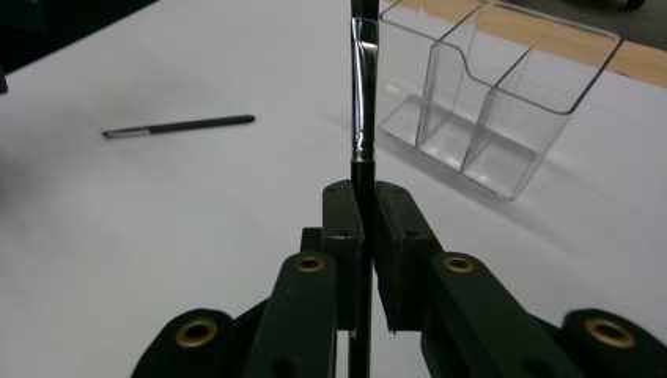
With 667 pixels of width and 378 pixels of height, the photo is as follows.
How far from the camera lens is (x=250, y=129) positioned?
12.45 inches

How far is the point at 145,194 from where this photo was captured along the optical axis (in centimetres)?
28.2

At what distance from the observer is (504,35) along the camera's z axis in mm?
231

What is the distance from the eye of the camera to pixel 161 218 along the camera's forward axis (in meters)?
0.268

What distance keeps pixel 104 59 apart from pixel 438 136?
402mm

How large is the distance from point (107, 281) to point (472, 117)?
0.274 metres

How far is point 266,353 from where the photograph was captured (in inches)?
1.90

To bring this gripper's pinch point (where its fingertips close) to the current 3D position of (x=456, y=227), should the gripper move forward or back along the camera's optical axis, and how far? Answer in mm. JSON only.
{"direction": "forward", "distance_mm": 128}

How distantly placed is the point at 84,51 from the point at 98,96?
107mm

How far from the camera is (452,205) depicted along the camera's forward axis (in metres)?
0.251

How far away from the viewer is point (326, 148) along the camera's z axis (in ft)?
0.968

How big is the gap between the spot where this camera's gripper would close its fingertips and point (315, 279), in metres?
0.050

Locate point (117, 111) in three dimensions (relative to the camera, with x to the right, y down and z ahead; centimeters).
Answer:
(-22.2, -8.0, 35.0)

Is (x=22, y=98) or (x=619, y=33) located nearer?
(x=22, y=98)

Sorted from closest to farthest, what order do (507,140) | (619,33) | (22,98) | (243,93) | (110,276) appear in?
(507,140), (110,276), (243,93), (22,98), (619,33)

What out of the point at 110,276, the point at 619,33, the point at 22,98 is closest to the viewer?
the point at 110,276

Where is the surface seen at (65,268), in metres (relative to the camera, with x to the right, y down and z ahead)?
(-0.196, 0.059, 0.248)

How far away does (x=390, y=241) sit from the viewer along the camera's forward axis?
0.079m

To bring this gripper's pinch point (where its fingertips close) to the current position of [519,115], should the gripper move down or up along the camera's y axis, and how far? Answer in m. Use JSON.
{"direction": "up", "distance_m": 0.048}

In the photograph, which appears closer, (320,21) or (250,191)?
(250,191)

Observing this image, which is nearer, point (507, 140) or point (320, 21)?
point (507, 140)

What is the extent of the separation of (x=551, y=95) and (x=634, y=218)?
0.102 meters

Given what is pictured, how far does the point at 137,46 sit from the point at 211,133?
20.4 cm

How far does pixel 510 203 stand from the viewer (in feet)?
0.813

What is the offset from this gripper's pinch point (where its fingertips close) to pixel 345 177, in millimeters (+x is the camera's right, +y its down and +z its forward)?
(1, -16, 163)

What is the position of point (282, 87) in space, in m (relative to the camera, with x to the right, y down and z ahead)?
(-0.051, -0.103, 0.349)

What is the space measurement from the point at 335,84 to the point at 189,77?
0.534 feet
